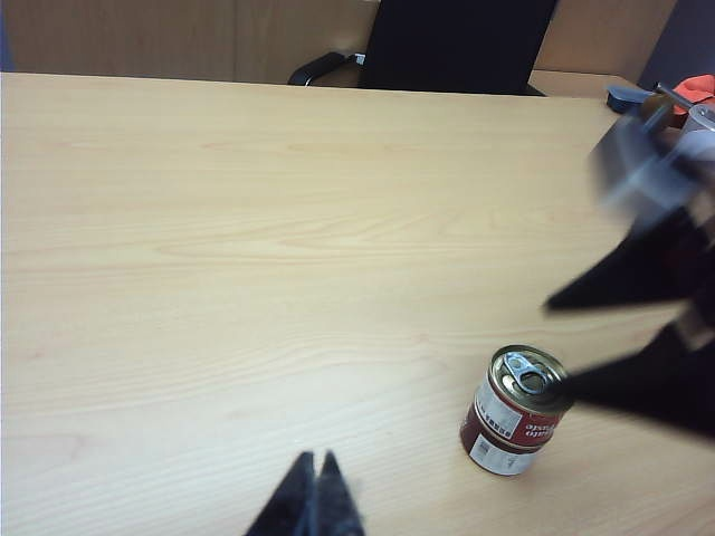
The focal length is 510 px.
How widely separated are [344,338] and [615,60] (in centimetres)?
189.3

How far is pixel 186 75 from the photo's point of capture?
1396mm

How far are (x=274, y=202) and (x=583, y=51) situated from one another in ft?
5.44

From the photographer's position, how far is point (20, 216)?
0.47 m

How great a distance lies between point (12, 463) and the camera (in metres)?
0.30

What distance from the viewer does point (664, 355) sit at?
244 mm

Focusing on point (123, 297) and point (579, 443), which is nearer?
point (579, 443)

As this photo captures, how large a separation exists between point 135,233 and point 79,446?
0.22 meters

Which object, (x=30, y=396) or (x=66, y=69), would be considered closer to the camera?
(x=30, y=396)

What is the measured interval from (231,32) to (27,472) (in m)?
1.33

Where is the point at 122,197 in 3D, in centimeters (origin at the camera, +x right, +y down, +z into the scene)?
(-25.0, -7.4, 52.0)

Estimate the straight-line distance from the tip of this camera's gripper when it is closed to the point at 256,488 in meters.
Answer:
0.24

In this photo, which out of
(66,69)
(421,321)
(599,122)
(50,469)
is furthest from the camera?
(66,69)

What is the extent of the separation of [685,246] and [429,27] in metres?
1.22

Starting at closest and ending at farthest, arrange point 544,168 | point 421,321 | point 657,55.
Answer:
point 421,321 < point 544,168 < point 657,55

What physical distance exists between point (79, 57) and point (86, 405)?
49.69 inches

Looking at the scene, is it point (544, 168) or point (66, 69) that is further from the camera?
point (66, 69)

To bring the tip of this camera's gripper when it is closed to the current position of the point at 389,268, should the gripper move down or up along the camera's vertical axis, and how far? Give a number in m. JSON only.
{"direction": "up", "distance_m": 0.039}

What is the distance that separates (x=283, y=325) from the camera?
16.56 inches

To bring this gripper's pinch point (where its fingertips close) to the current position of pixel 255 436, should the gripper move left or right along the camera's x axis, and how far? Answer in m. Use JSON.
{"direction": "left", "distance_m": 0.065}

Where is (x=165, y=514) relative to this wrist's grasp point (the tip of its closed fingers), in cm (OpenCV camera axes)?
(-10.5, 10.2, 19.6)

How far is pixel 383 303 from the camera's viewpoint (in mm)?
465

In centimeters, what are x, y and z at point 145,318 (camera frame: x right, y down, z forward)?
(-17.4, 3.9, 40.0)

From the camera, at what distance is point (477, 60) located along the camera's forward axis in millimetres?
1326

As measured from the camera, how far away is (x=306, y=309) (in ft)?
1.44

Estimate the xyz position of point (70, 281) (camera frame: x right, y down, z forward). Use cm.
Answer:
(-24.1, 1.0, 41.6)

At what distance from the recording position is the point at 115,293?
415 mm
